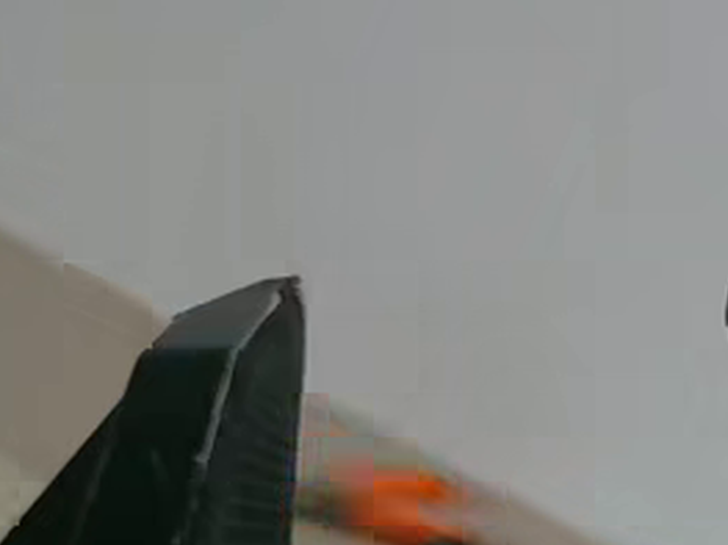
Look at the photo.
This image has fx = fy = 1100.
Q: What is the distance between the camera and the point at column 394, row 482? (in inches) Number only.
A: 22.8
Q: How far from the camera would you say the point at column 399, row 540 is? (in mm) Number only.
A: 529
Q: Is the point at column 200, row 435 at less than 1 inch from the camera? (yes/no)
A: No.
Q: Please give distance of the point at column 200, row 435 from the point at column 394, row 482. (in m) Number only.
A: 0.518
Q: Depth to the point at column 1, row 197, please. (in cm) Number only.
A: 58.0
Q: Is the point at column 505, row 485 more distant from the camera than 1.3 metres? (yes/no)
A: No.
